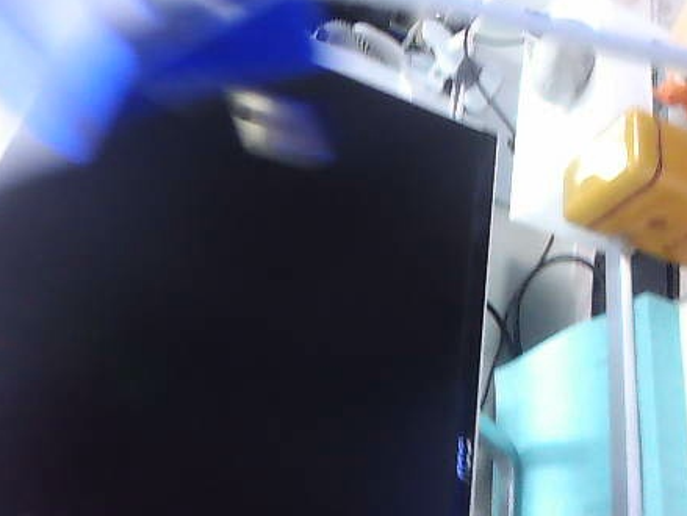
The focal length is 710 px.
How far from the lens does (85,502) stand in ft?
1.141

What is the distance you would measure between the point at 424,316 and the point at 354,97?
17.0 centimetres

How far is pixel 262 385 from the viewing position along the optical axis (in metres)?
0.399

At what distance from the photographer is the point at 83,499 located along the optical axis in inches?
13.71

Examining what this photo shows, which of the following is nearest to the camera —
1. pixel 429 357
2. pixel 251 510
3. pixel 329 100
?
pixel 251 510

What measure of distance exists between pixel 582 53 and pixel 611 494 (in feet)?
1.156

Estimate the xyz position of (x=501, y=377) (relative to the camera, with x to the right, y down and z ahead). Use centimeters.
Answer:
(13.7, 10.4, 61.0)

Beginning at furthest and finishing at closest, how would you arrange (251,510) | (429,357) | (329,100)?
(329,100)
(429,357)
(251,510)

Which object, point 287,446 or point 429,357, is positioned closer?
point 287,446

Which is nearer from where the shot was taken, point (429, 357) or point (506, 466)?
point (429, 357)

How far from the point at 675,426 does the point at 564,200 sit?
185 mm

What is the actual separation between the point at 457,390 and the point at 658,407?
0.386 feet

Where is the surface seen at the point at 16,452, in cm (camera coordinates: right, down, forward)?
(-15.4, 9.2, 34.8)

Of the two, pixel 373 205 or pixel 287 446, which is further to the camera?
pixel 373 205

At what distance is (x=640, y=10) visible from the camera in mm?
597

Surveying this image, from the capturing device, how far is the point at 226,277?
0.419 meters

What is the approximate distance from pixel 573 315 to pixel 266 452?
1.335 feet

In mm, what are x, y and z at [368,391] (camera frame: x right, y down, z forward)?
(15, 79, 419)

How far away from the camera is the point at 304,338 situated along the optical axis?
41.9 cm

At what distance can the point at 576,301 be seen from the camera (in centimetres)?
69.2

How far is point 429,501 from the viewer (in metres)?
0.403

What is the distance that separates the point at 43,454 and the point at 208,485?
0.080 metres

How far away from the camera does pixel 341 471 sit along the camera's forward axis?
0.393m
